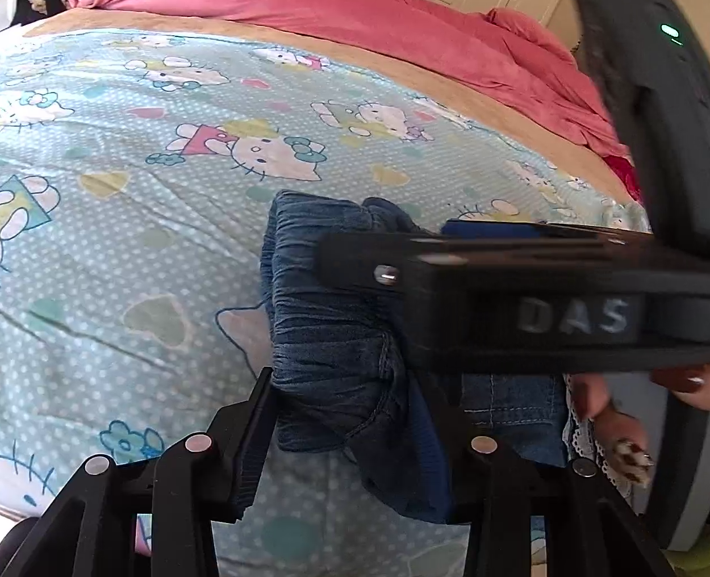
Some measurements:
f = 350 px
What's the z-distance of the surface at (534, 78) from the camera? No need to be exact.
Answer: The depth is 83 centimetres.
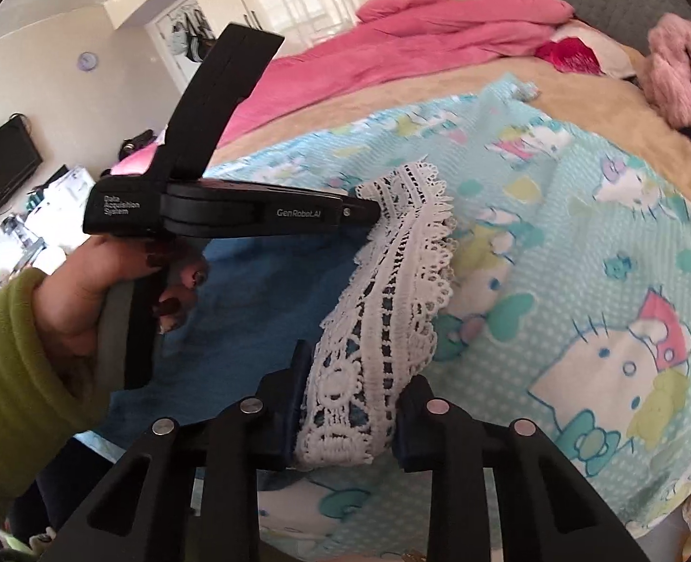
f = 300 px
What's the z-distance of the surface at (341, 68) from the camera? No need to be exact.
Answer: The depth is 66 centimetres.
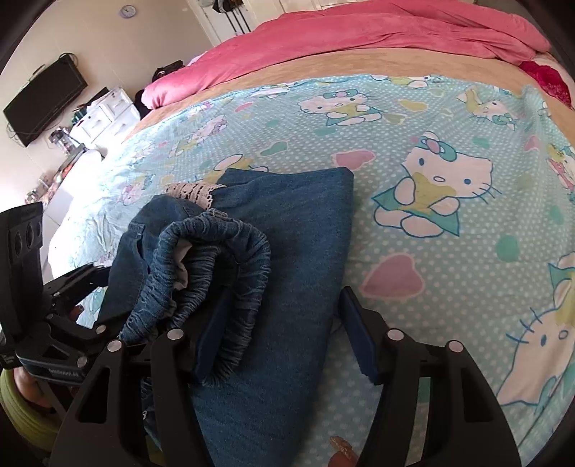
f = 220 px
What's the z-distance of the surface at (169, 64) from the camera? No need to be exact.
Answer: The depth is 162 centimetres.
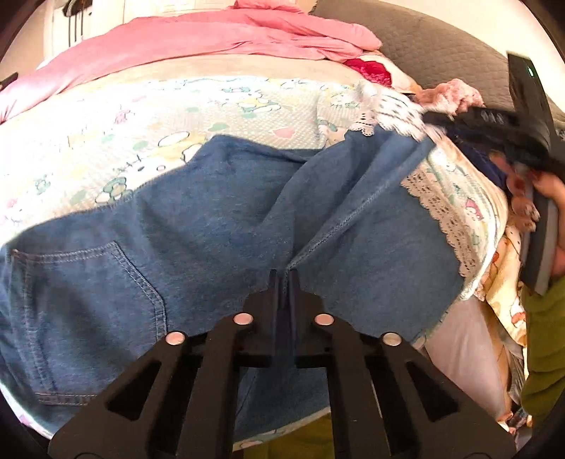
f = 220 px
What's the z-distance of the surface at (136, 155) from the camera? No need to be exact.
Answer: The depth is 19 centimetres.
